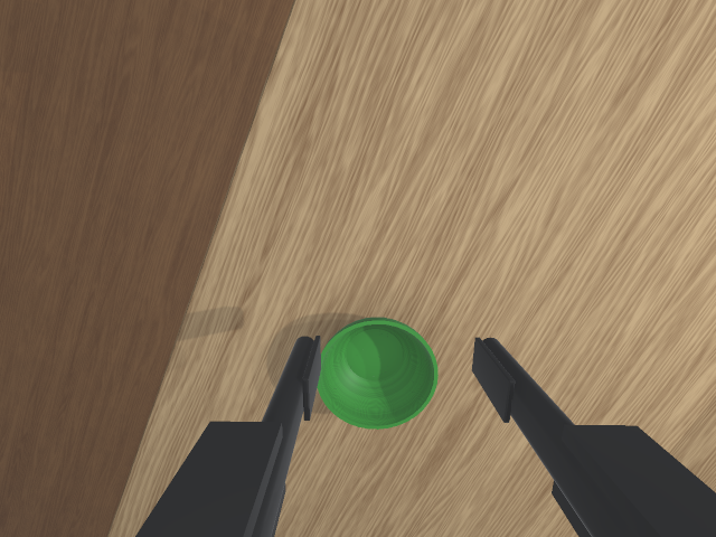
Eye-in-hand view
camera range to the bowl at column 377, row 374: 11.1 inches
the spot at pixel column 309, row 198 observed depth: 9.8 inches
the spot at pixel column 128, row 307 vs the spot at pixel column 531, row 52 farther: The spot at pixel column 128, row 307
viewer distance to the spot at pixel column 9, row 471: 53.2 inches
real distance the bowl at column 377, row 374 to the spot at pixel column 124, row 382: 54.6 inches
